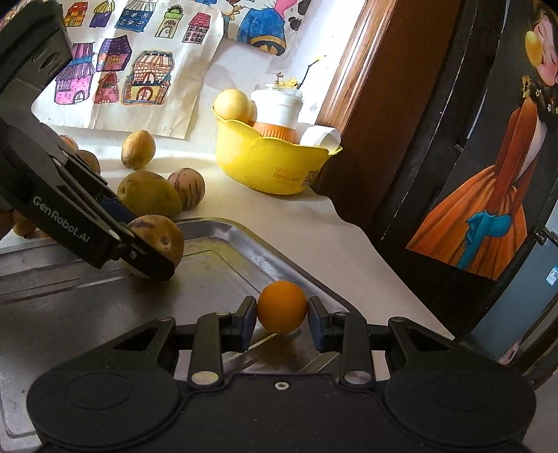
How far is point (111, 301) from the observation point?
14.8cm

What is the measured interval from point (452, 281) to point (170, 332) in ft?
3.057

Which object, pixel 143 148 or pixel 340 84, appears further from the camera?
pixel 340 84

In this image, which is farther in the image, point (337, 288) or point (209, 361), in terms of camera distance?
point (337, 288)

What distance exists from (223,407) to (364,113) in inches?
19.12

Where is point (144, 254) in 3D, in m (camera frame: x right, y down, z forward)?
(-0.083, 0.009, 0.142)

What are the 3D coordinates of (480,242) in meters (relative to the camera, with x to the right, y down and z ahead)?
(0.652, 0.007, 0.673)

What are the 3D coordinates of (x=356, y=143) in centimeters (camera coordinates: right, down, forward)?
(14.0, -18.2, 45.3)

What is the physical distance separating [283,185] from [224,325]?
0.981ft

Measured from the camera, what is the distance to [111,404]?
0.128ft

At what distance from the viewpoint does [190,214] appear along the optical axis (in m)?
0.280

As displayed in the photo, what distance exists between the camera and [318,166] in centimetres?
37.1

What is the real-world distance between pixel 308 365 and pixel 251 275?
0.095m

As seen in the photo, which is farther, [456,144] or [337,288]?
[456,144]

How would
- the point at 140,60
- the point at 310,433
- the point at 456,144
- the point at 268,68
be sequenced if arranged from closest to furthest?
the point at 310,433, the point at 140,60, the point at 268,68, the point at 456,144

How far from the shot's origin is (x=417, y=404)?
1.68 inches

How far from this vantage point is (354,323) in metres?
0.088

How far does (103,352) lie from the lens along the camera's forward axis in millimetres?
57

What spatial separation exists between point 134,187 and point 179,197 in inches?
2.14

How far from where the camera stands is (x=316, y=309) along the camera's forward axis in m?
0.116

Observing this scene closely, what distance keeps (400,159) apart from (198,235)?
49.1cm

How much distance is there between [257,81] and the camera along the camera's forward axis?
0.428 m

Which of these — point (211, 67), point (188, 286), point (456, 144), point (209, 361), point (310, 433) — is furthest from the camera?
point (456, 144)
